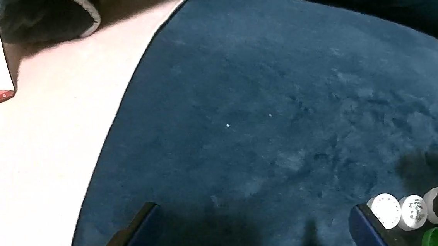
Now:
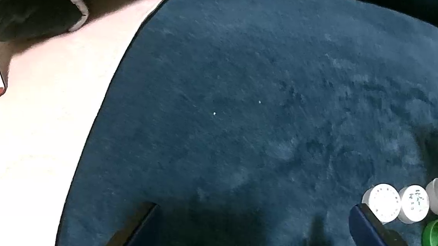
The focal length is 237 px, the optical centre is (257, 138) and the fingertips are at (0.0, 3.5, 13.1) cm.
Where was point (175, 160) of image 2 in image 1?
[191, 168]
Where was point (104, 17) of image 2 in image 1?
[115, 25]
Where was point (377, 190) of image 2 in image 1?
[379, 200]
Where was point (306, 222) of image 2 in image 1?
[313, 228]
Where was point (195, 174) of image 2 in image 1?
[210, 182]
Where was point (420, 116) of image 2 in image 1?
[421, 128]
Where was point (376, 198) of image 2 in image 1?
[378, 207]
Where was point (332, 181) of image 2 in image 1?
[338, 190]
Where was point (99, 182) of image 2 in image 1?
[116, 188]
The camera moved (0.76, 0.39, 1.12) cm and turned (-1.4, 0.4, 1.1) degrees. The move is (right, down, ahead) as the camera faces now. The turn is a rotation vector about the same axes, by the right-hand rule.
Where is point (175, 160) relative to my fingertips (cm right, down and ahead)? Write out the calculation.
Same point in image 1: (191, 168)
Lens distortion: too large to triangulate
Depth by eye ≈ 15.5 cm
Right of the camera ≈ -5.7 cm
Down from the camera ≈ 1.5 cm
From the fingertips = (right, down, depth) - fingertips = (-5.7, 1.5, 15.5) - (0.0, 3.5, 13.1) = (-5.7, -2.0, 2.4) cm
Would closing now pinch that exact spot? no
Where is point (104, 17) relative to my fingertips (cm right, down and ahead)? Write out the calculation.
Same point in image 1: (115, 25)
Lens distortion: too large to triangulate
Depth by eye ≈ 21.1 cm
Right of the camera ≈ -18.4 cm
Down from the camera ≈ -14.4 cm
From the fingertips = (right, down, depth) - fingertips = (-18.4, -14.4, 21.1) - (0.0, 3.5, 13.1) = (-18.4, -17.9, 8.0) cm
Would closing now pinch that exact spot? no
